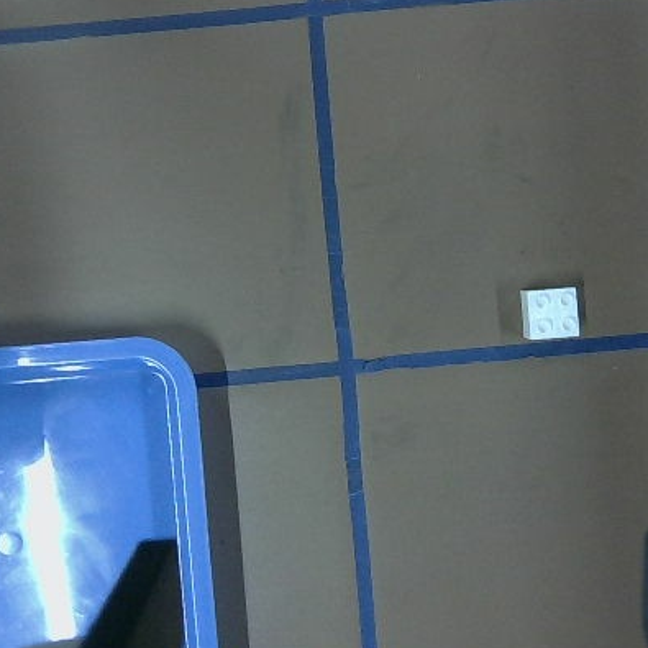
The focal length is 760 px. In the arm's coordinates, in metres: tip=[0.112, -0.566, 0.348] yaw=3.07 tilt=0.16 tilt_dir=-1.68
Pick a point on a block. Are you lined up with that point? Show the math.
Block: at (550, 309)
Going straight down, the gripper lands at: (368, 390)
Offset right in the picture ≈ 0.119 m
Offset up in the picture ≈ 0.053 m
Picture right, in the arm's axes = (cos(yaw), sin(yaw)) = (cos(3.07), sin(3.07)) = (-0.997, 0.072)
Picture up, in the arm's axes = (-sin(yaw), cos(yaw)) = (-0.072, -0.997)
Move = offset right × picture right + offset up × picture up = 0.119 × (-0.997, 0.072) + 0.053 × (-0.072, -0.997) = (-0.122, -0.044) m
Target = tip + move = (0.112, -0.566) + (-0.122, -0.044) = (-0.010, -0.610) m
Length of the move = √((-0.122)² + (-0.044)²) = 0.130 m
Lined up (within 0.02 m)? 0.130 ≥ 0.02, so no
